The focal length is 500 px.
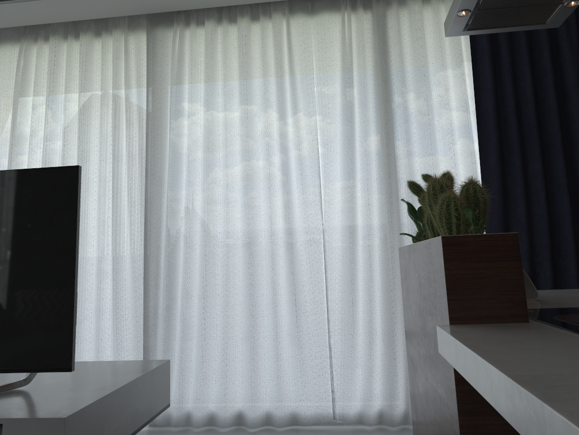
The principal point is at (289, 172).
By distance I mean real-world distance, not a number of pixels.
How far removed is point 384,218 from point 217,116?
122 centimetres

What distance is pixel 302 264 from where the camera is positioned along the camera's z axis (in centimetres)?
298

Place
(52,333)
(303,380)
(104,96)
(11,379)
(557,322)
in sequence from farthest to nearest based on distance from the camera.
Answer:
1. (104,96)
2. (303,380)
3. (11,379)
4. (52,333)
5. (557,322)

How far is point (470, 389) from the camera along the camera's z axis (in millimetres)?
1123

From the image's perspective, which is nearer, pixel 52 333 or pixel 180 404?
pixel 52 333

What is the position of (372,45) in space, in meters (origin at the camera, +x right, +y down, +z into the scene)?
(0.53, -0.81, 3.18)

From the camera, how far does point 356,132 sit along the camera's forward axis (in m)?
3.09

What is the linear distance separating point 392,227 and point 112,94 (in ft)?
6.47

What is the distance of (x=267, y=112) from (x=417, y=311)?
69.1 inches

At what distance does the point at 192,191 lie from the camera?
3.11 m

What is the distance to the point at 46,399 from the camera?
1.66 meters

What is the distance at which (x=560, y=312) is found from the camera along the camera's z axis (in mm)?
1264

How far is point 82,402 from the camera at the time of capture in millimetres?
1595

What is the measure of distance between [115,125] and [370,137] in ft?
5.35

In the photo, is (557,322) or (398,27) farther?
(398,27)

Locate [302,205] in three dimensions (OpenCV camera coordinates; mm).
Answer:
(77, 198, 3004)

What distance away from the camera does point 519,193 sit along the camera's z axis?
2806 mm

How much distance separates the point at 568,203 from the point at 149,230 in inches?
95.7

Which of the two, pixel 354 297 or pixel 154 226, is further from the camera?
pixel 154 226

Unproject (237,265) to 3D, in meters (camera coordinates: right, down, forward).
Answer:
(-0.32, 0.56, 3.03)

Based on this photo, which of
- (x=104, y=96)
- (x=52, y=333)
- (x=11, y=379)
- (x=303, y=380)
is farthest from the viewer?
(x=104, y=96)

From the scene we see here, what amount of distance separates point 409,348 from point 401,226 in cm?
102

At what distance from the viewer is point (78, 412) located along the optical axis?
4.96ft
